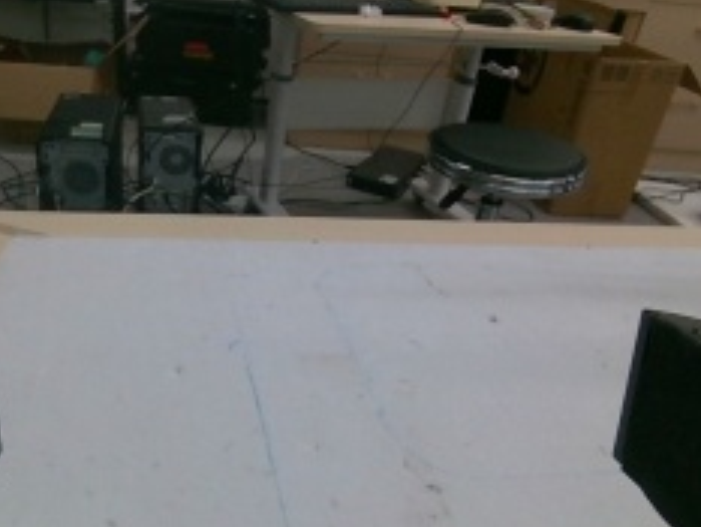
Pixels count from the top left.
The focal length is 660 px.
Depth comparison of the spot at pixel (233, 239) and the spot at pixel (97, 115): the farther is the spot at pixel (97, 115).
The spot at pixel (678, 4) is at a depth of 2721 millimeters.
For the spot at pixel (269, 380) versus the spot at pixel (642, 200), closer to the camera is the spot at pixel (269, 380).
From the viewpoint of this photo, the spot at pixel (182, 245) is 395 millimeters away.
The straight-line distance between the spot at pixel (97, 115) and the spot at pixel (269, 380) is 1471 millimeters.
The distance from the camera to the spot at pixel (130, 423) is 253 millimeters.
